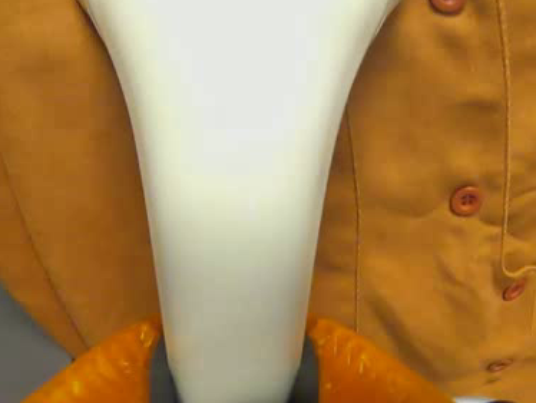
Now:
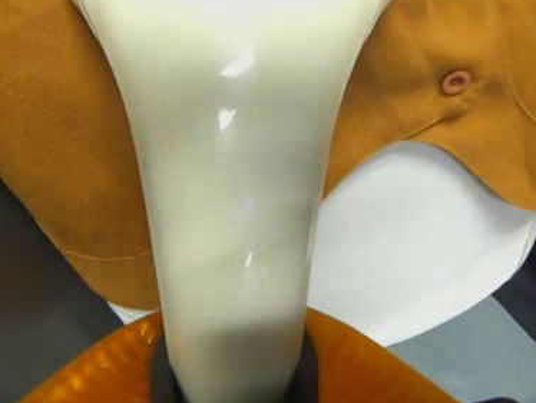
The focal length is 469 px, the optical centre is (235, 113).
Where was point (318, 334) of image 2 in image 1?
on the gripper
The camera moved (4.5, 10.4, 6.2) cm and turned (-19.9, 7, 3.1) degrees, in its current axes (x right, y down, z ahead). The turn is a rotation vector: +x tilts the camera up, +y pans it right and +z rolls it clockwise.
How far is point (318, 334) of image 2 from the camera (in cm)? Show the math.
In image 1: it moves with the camera, so can't triangulate
Estimated depth ≈ 11.8 cm
